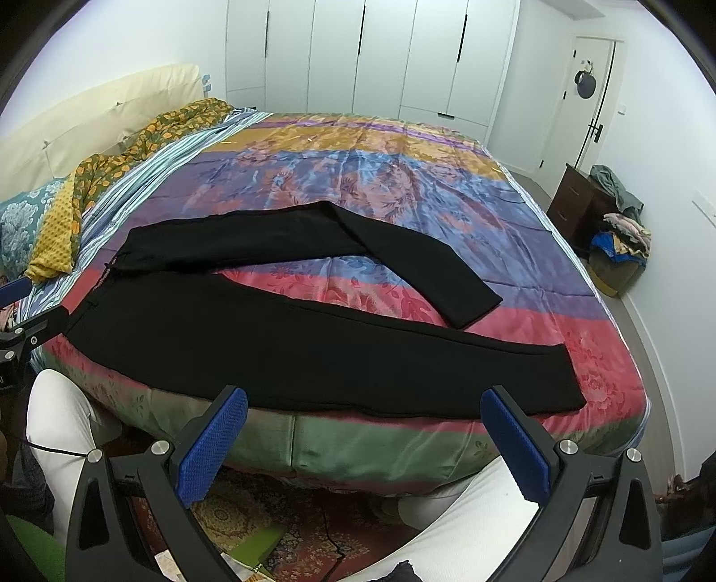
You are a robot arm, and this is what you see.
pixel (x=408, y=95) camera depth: 1.768 m.
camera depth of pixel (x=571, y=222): 1.332 m.
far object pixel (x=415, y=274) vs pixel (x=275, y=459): Pixel (x=415, y=274).
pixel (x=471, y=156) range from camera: 1.028 m.
